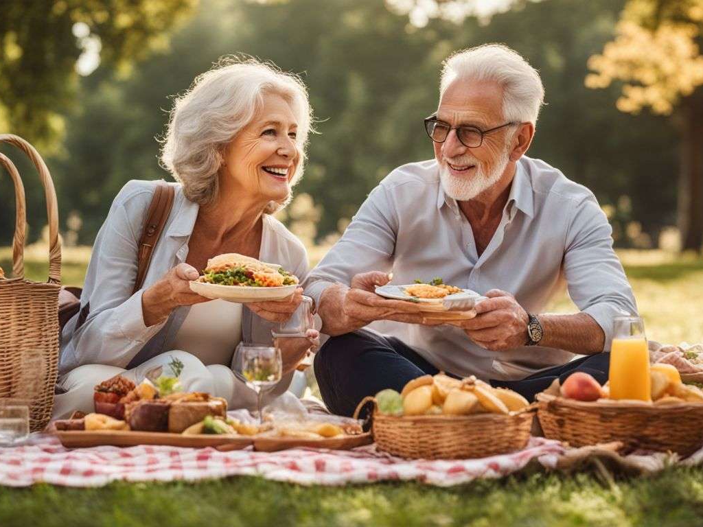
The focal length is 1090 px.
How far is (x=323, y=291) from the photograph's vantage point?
527 cm

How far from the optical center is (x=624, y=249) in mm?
44441

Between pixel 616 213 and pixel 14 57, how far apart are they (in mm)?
27936

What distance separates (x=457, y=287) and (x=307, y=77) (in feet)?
127

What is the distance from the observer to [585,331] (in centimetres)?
504

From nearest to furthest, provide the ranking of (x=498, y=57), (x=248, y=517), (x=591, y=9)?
1. (x=248, y=517)
2. (x=498, y=57)
3. (x=591, y=9)

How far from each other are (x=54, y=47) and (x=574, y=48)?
25.0 m

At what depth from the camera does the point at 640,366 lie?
4294 millimetres

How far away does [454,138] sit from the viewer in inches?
218

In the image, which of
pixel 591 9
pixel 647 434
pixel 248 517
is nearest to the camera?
pixel 248 517

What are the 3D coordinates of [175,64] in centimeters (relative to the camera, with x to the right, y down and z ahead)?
(-730, -827, 4517)

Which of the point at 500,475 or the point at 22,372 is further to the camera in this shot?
the point at 22,372

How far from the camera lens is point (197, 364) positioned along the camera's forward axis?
5.18 metres

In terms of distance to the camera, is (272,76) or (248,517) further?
(272,76)

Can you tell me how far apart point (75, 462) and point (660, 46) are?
2220cm

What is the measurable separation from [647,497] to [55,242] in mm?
2897

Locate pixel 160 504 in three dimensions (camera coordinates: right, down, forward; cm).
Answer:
(-62, 78, 353)

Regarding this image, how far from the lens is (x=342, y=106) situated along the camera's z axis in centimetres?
4378

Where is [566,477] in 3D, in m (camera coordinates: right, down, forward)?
(0.80, 0.80, 4.05)

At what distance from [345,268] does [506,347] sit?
1.09m

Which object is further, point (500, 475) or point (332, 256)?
point (332, 256)

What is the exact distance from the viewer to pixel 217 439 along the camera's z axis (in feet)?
14.3

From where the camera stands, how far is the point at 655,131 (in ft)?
126
